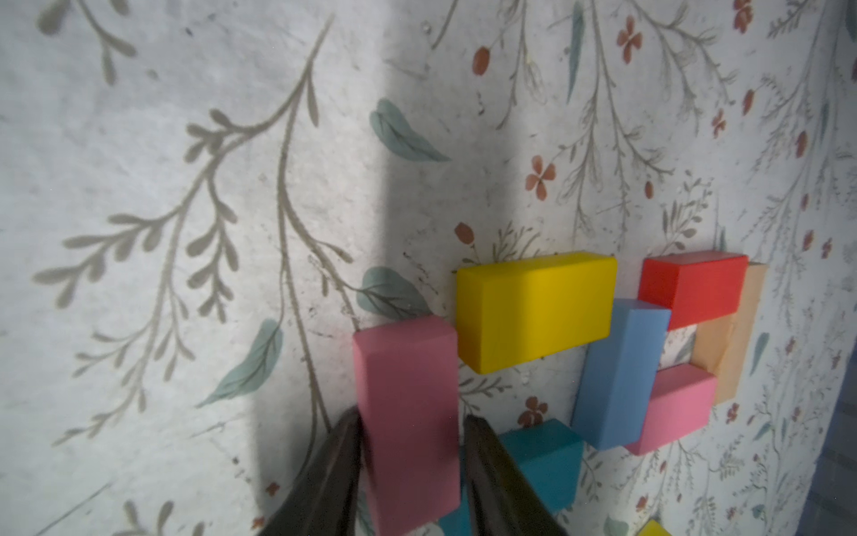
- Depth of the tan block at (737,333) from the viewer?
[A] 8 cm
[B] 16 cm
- B
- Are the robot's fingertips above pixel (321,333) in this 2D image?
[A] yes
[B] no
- B
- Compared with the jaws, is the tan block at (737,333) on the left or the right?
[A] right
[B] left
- A
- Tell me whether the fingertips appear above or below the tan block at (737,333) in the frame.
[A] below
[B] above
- A
